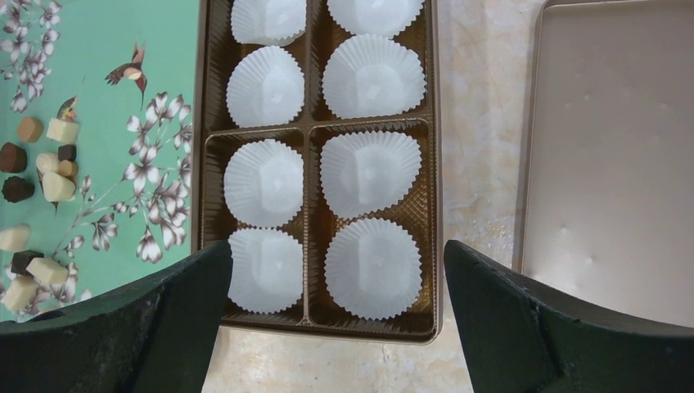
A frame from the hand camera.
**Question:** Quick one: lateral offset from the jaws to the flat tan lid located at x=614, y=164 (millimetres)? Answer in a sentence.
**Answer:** To be in line with the flat tan lid located at x=614, y=164, the fingertips should slide 205 millimetres to the right.

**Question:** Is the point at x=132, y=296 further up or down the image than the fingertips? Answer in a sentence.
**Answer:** In the image, the point at x=132, y=296 appears further down.

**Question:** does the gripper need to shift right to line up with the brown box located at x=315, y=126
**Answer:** No.

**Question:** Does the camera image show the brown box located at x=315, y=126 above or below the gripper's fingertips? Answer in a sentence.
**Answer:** In the camera image, the brown box located at x=315, y=126 is above the gripper's fingertips.

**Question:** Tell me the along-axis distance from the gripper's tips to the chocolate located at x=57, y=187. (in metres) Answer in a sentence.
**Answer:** The approach depth from the fingertips to the chocolate located at x=57, y=187 is about 0.177 metres.

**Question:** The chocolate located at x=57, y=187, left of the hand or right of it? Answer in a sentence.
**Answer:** Aligning the TCP with the chocolate located at x=57, y=187 requires a shift to the left.

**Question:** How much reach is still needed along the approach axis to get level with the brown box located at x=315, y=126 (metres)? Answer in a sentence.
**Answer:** In the pointing direction, the distance still to close between the jaws and the brown box located at x=315, y=126 is 0.143 metres.

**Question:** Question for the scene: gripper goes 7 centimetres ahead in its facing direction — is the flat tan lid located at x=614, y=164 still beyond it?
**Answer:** Yes.

